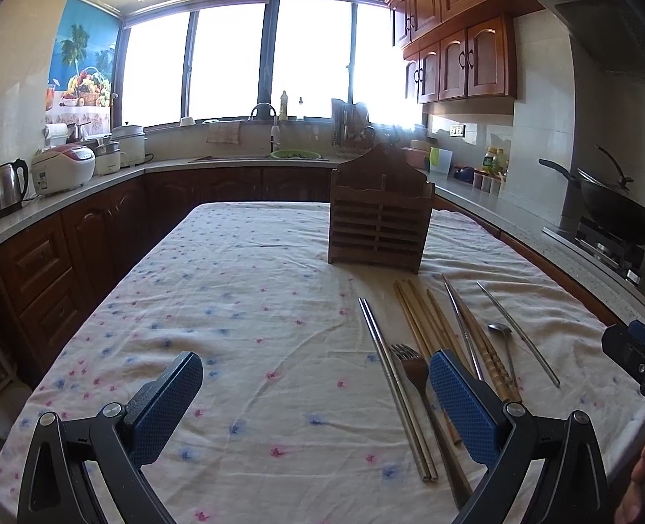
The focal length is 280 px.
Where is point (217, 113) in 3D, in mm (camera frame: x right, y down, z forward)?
(-827, -1197, 1850)

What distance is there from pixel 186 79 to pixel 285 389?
240.1 cm

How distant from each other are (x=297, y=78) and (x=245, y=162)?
103.9 centimetres

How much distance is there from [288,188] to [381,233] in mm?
1153

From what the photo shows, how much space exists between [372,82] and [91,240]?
2187 mm

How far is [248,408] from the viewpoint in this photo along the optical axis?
0.586ft

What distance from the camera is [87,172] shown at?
0.865 meters

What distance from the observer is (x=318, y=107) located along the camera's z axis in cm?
191.3

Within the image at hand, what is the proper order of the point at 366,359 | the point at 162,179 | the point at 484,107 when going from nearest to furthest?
the point at 366,359 < the point at 484,107 < the point at 162,179

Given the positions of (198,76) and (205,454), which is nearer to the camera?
(205,454)

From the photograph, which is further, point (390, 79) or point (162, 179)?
point (390, 79)

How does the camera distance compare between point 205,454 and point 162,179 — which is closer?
point 205,454

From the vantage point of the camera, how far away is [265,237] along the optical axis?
495mm

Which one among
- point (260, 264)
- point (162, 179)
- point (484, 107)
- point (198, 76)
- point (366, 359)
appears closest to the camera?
point (366, 359)

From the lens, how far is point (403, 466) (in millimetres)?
141

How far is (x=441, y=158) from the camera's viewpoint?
131.5cm

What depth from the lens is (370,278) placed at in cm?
38.2

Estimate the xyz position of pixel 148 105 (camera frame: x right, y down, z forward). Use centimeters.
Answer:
(-143.7, -133.3, 169.5)

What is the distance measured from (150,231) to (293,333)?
61.98 inches

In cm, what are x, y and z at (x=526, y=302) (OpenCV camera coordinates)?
(32.1, 5.9, 34.3)

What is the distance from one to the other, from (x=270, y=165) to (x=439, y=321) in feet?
4.262

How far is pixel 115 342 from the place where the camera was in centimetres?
21.4

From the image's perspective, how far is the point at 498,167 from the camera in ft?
3.824
